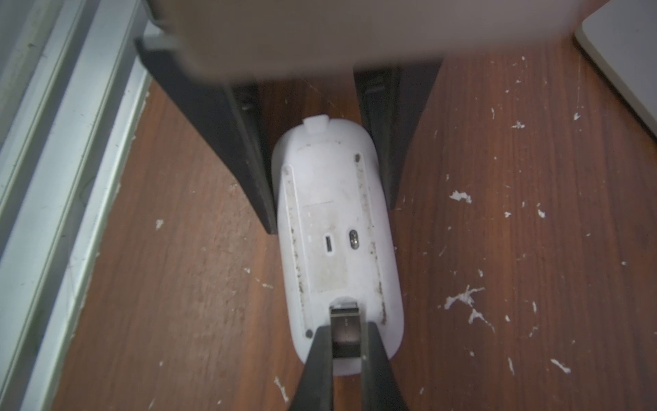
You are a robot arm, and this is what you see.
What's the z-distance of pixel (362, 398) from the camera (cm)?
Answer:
8.2cm, roughly.
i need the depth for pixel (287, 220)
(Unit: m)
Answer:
Roughly 0.104m.
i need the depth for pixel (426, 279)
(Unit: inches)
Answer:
It's about 5.2in away.
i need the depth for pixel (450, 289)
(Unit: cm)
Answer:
I'd estimate 13.1cm.
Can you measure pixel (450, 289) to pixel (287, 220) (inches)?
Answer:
approx 3.9in
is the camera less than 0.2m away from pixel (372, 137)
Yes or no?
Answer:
yes
